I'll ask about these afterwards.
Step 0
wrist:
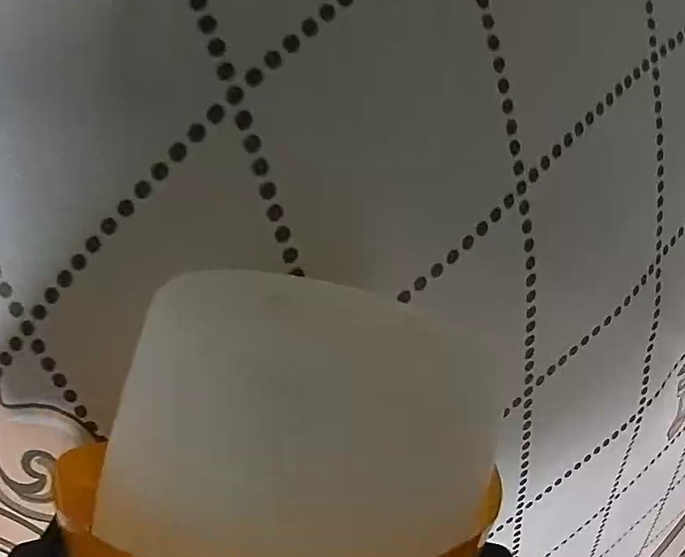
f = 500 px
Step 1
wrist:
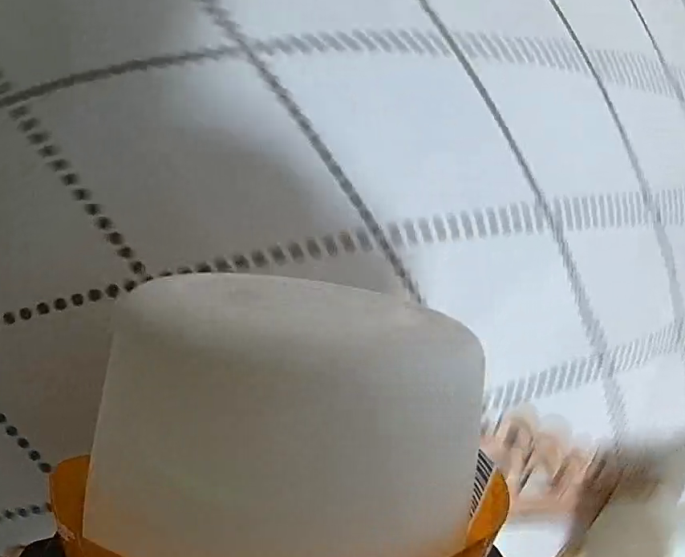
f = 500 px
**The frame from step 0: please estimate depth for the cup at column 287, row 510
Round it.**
7 cm

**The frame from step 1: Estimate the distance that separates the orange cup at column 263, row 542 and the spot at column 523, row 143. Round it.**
13 cm

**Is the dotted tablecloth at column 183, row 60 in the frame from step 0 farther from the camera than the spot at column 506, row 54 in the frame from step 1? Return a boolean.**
false

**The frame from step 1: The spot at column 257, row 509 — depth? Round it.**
6 cm

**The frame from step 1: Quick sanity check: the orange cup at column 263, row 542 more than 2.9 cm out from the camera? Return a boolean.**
true

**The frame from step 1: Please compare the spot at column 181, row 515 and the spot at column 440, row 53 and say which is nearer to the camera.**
the spot at column 181, row 515

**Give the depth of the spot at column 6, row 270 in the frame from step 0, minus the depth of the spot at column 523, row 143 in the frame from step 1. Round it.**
-6 cm

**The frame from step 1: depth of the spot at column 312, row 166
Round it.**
12 cm

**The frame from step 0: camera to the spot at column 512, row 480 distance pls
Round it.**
15 cm

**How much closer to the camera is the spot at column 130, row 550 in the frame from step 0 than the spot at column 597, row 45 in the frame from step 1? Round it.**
9 cm

